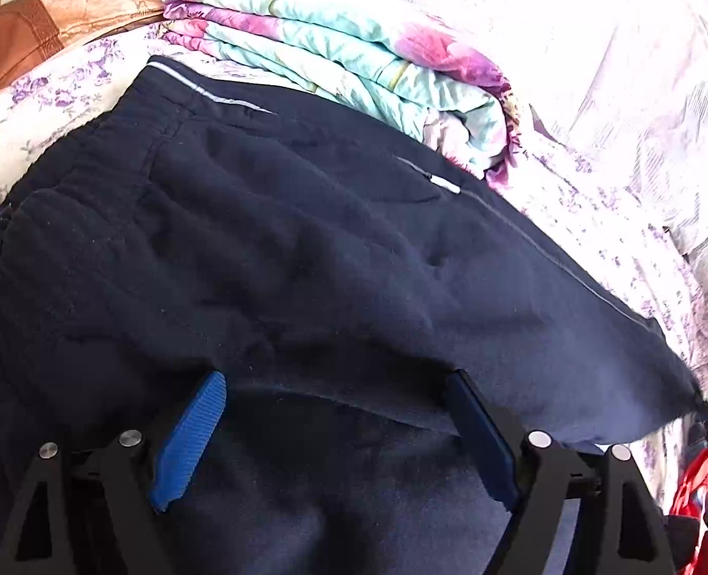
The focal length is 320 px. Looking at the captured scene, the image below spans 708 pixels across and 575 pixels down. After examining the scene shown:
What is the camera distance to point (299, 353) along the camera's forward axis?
111mm

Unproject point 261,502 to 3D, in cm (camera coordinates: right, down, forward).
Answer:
(-2.7, 6.6, 7.9)

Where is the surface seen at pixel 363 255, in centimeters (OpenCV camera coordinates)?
(0.4, -1.3, 13.3)

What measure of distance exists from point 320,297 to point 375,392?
0.132 feet

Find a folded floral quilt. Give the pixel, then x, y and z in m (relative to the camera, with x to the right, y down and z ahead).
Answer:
[348, 49], at (-0.001, -0.207, 0.222)

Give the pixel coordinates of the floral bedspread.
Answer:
(639, 241)

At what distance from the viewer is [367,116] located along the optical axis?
20.9 cm

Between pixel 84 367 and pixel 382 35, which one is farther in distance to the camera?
pixel 382 35

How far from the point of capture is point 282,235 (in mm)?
121

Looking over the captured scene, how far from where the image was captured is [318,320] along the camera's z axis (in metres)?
0.12

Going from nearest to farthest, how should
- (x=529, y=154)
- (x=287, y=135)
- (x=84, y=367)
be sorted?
1. (x=84, y=367)
2. (x=287, y=135)
3. (x=529, y=154)

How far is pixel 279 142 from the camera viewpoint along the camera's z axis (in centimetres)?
15.4

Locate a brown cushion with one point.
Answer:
[26,39]

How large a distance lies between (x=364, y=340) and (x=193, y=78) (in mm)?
178

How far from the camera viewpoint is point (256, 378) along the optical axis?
0.10 meters

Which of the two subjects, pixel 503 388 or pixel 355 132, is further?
pixel 355 132

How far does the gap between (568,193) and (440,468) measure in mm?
545

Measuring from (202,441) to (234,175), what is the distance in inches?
4.38

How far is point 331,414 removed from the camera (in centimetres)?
10.4

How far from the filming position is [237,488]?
79mm
